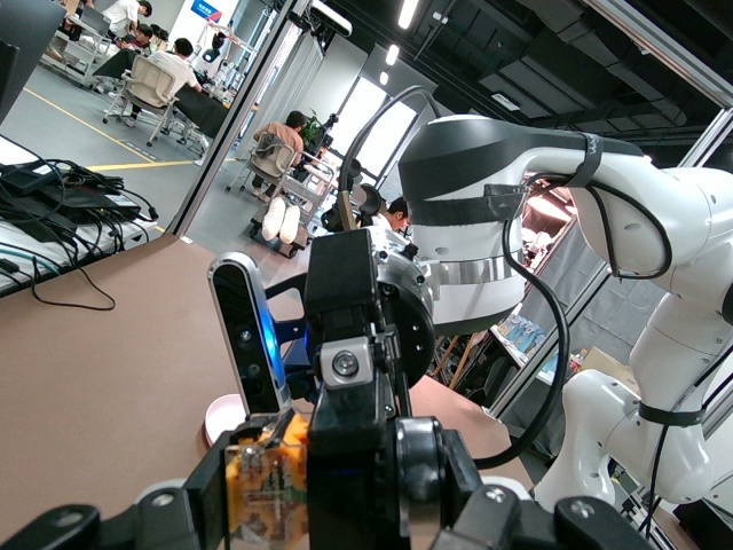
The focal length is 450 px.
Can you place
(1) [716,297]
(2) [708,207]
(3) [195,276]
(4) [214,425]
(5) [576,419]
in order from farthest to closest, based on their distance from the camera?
(3) [195,276] > (5) [576,419] > (4) [214,425] > (1) [716,297] > (2) [708,207]

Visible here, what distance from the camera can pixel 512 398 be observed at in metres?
1.604

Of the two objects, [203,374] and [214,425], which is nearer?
[214,425]

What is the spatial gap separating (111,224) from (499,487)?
4.178 ft

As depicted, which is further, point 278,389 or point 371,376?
point 278,389

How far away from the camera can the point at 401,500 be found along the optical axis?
12.6 cm

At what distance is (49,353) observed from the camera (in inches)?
26.87

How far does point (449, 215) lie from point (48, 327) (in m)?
0.705

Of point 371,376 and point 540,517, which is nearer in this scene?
point 540,517

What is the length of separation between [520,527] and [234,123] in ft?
4.390

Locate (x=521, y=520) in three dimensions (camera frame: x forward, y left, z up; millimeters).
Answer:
(106, -36, -58)

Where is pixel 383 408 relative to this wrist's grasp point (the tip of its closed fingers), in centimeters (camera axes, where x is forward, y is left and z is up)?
(-2.4, -1.4, 2.2)

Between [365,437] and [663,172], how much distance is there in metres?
0.479

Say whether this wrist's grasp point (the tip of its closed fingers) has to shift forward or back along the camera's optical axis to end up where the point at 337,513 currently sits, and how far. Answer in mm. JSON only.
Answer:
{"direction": "back", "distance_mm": 39}

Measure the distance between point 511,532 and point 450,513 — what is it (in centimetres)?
3.1

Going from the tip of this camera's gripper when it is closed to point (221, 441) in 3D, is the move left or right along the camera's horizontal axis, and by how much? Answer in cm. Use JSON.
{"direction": "left", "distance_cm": 3.9}

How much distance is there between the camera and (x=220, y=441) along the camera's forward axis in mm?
146

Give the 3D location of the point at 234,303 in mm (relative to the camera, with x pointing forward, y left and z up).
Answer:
(215, 66, -11)

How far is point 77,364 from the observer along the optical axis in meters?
0.693

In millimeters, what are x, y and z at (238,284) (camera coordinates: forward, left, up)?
(214, 63, -2)

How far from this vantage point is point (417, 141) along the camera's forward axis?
0.409 meters

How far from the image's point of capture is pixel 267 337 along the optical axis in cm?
22.1

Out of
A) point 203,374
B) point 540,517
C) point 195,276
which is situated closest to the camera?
point 540,517

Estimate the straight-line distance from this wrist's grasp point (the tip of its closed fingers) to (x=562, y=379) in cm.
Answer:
24.1

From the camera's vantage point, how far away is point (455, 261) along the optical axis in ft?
1.328

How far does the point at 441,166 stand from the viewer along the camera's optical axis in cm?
38.8

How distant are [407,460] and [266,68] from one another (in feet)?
4.328
